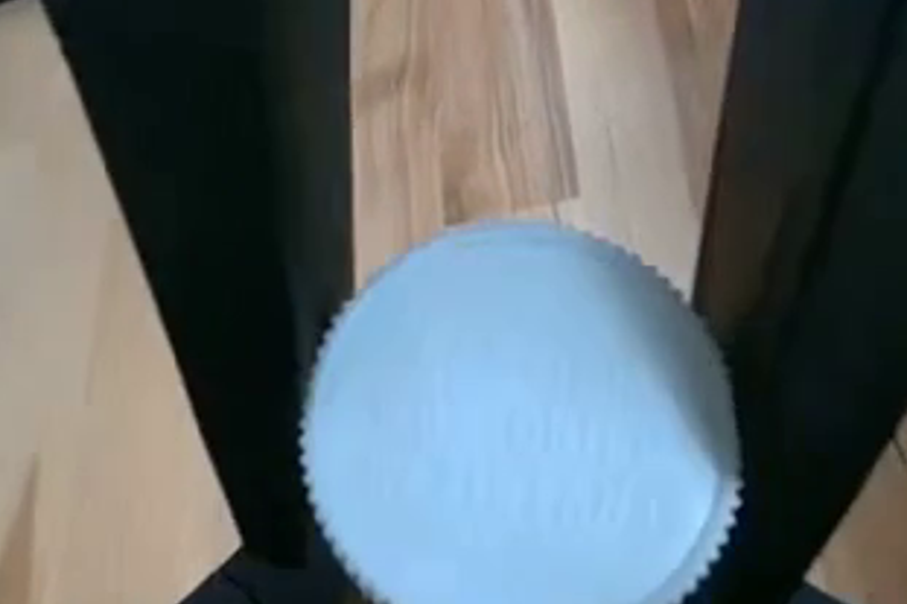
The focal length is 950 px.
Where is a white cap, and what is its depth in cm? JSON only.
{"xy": [520, 427], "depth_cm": 5.9}
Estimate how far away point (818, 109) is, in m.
0.05
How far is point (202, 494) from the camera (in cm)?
29.2
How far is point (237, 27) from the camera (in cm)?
5.0
